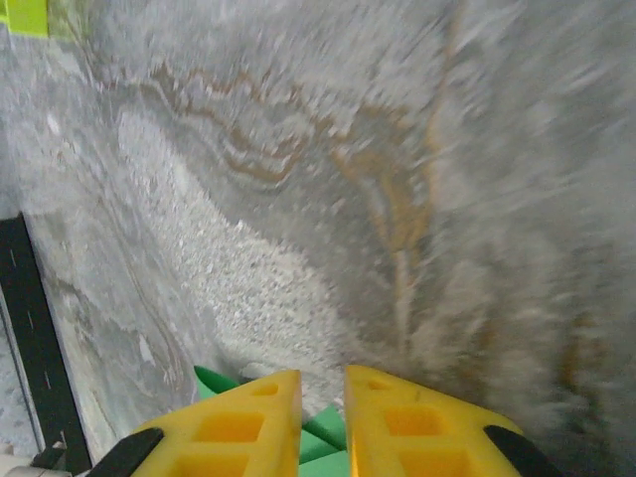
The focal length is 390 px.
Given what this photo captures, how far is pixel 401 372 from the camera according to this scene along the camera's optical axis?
8.4cm

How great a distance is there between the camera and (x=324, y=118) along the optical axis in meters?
0.09

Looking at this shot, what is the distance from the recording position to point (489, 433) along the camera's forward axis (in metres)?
0.06

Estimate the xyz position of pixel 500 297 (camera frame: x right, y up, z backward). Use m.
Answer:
(0.031, -0.010, -0.065)

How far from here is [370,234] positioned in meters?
0.08

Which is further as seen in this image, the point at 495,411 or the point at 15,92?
the point at 15,92

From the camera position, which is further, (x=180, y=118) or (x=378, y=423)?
(x=180, y=118)

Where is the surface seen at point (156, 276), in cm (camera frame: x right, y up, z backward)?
(-7.7, -1.8, -18.3)

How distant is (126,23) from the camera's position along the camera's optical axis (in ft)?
0.49

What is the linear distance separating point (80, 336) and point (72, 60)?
10.64 inches

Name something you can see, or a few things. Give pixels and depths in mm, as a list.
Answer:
- green paper (333,442): 111 mm

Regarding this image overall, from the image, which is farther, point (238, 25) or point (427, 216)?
point (238, 25)

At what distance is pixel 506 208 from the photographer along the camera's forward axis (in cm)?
6.1

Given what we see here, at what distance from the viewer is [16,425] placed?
62.7 cm

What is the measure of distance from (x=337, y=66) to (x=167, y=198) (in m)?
0.10

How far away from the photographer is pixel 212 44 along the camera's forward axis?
0.364ft

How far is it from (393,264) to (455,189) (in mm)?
21

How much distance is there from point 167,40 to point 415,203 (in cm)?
10.8
